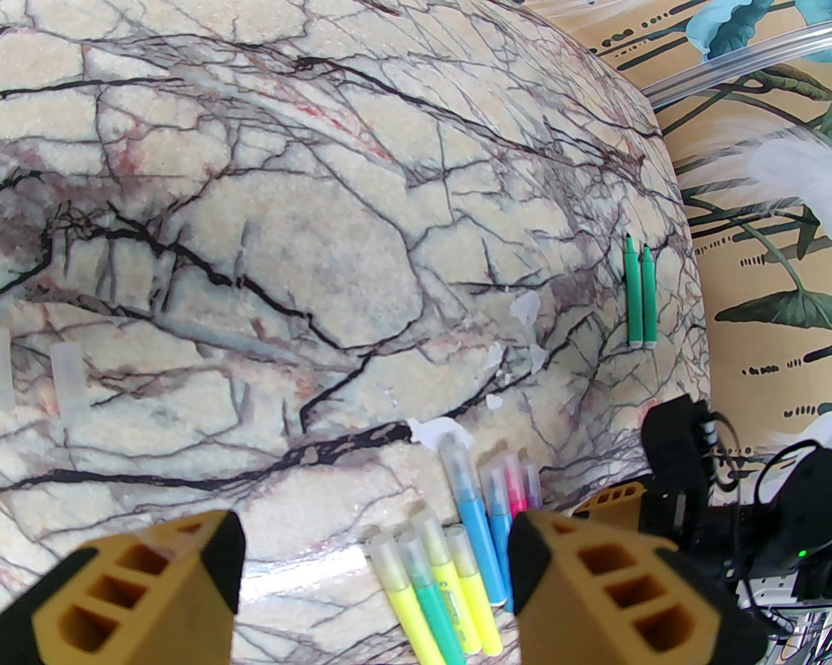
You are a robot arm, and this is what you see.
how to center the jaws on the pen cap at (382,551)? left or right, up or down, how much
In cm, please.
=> I'd say 1.1 centimeters right and 12.3 centimeters down.
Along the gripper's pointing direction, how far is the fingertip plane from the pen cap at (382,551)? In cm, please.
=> The pen cap at (382,551): 6.8 centimeters.
